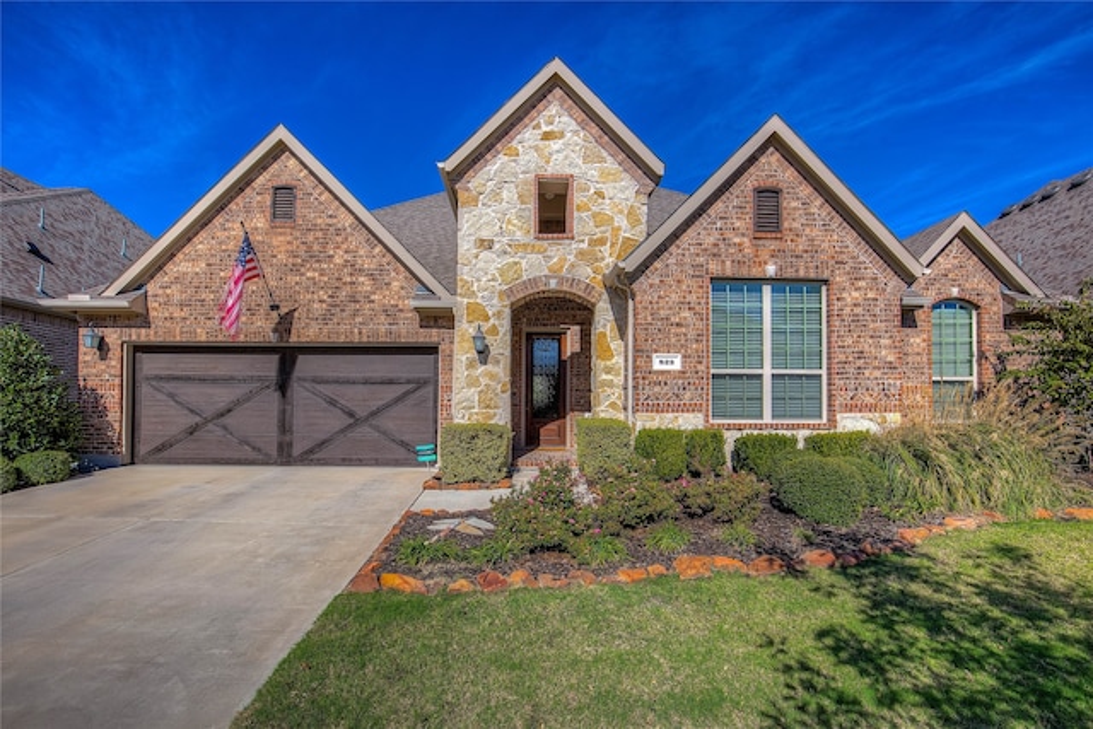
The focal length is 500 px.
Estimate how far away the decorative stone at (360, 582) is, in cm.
428.5
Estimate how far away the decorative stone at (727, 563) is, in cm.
468.4
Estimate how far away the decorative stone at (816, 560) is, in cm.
480.1
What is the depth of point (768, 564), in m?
4.625
